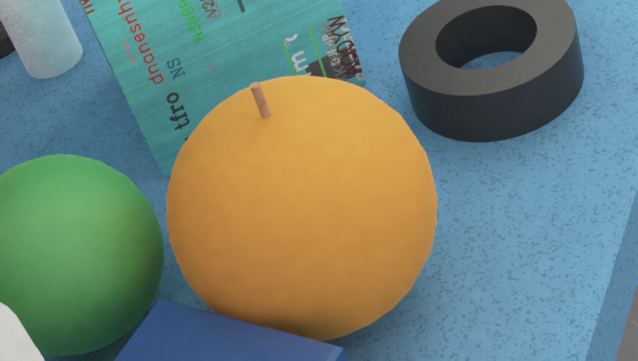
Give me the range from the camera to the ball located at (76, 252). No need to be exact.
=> 36 cm.
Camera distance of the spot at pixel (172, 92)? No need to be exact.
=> 42 cm.
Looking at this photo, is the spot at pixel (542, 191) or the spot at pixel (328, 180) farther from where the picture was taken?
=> The spot at pixel (542, 191).
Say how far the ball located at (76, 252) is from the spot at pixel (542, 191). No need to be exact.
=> 13 cm.
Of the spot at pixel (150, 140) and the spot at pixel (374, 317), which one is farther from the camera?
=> The spot at pixel (150, 140).
